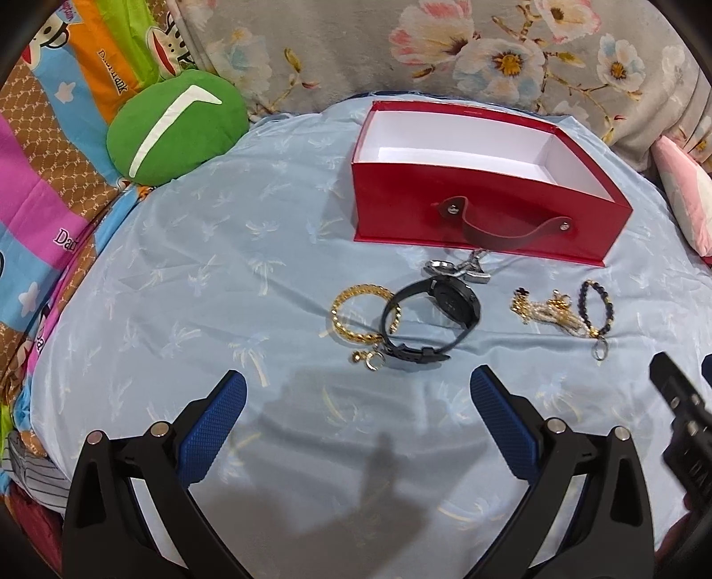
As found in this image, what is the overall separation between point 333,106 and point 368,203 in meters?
0.419

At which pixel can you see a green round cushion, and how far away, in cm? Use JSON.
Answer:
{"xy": [174, 127], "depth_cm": 43.0}

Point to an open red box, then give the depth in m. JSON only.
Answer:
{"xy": [401, 209], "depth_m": 0.255}

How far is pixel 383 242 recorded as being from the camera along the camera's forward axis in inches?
11.29

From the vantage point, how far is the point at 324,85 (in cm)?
50.2

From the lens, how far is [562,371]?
0.586 ft

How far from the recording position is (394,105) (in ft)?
1.197

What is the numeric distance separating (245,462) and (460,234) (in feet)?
0.938

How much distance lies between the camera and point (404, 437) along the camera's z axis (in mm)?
170

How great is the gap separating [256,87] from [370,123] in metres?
0.413

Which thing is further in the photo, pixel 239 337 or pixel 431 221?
pixel 431 221

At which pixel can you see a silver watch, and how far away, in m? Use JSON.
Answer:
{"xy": [459, 268], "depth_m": 0.252}

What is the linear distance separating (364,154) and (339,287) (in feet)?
0.538

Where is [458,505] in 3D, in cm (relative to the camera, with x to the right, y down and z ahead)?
(7.0, 14.7, 13.3)

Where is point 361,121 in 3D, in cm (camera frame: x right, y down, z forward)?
(1.1, -33.1, 47.0)

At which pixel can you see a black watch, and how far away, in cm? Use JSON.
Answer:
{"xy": [434, 319], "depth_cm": 22.6}

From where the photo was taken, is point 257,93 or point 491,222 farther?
point 257,93

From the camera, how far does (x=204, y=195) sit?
15.94 inches

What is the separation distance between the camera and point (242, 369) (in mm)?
211

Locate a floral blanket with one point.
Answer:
[445, 49]

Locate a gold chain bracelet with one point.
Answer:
(352,319)

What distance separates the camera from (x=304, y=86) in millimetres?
505

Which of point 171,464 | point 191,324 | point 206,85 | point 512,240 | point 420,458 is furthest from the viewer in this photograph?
point 206,85
